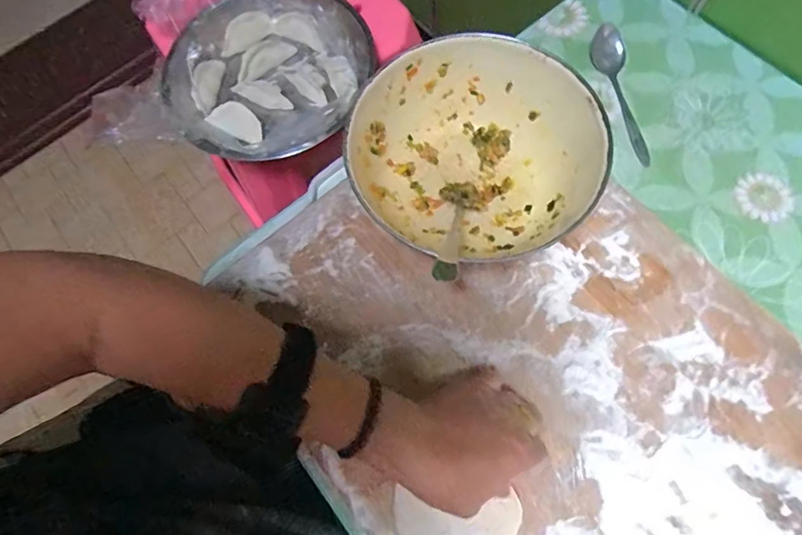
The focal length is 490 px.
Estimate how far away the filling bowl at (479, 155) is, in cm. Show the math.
Edge pixels: (343, 148), (613, 148)
Physical size ≈ 23.9 cm
Size in the image = 613 − 343 = 270 px
Depth = focal length × physical size / size in the image = 490 × 23.9 / 270 = 43.4 cm
